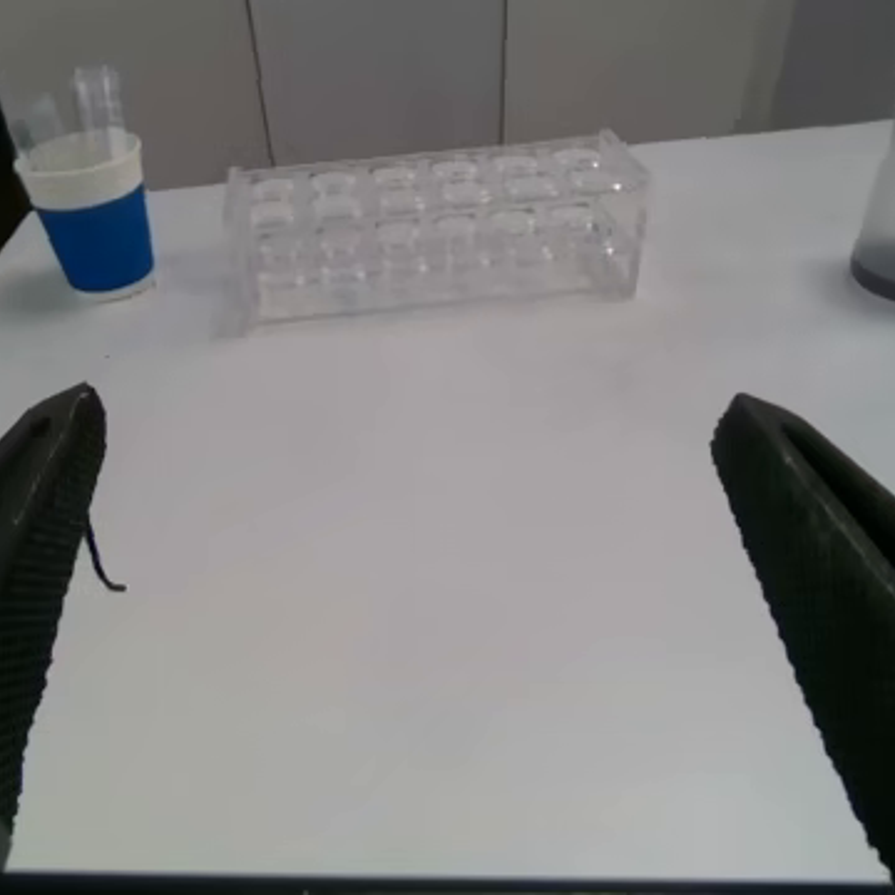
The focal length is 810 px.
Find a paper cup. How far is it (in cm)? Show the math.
Position in the image: (80, 172)
Endpoints: (75, 134), (93, 297)
Size in pixels = √((93 − 75)² + (297 − 134)²) = 164 px
Physical size ≈ 10.1 cm
Distance from the camera = focal length × physical size ÷ size in pixels = 810 × 10.1 ÷ 164 = 49.9 cm
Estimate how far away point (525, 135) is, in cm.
134.9
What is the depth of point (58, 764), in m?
0.28
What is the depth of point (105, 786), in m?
0.27
